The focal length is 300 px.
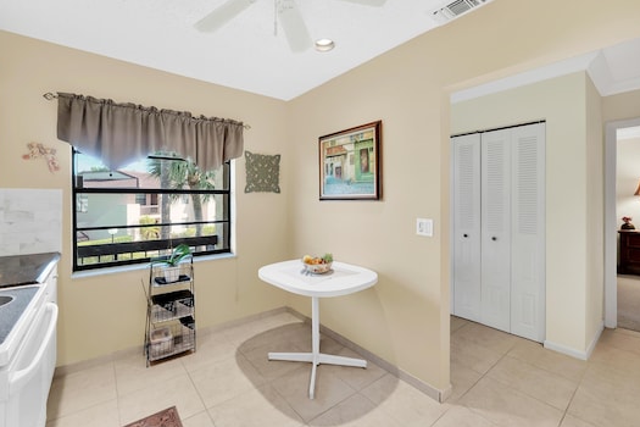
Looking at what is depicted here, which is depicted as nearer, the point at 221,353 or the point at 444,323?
the point at 444,323

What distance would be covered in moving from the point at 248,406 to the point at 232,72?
2621 millimetres

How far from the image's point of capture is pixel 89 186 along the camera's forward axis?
2.37 m

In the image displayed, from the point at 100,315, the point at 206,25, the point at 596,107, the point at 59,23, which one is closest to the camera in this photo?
the point at 206,25

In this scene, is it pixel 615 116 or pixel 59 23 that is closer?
pixel 59 23

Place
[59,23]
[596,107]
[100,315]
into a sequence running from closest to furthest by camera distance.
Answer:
[59,23], [100,315], [596,107]

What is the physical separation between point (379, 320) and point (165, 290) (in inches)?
75.1

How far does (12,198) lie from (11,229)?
0.73 feet

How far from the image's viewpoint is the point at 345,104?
2739 mm

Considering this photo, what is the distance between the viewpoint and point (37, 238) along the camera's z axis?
6.87 feet

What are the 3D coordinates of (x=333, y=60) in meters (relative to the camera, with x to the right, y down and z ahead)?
(0.10, -1.28, 2.47)

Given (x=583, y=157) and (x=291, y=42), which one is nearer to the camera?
(x=291, y=42)

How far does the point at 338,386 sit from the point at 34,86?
3.07 m

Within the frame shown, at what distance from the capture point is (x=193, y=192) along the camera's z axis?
9.54ft

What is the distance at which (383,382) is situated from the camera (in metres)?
2.32

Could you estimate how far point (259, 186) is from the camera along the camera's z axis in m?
3.25

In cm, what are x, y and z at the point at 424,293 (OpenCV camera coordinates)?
(72, 55, 220)

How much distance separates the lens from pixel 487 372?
2461mm

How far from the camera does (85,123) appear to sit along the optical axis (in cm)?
219

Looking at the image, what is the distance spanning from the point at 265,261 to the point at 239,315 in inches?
23.8

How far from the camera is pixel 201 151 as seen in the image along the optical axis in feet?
9.09

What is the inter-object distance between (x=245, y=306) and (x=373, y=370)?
1.44 metres

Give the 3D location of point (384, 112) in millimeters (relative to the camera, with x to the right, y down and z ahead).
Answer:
(504, -805, 2408)
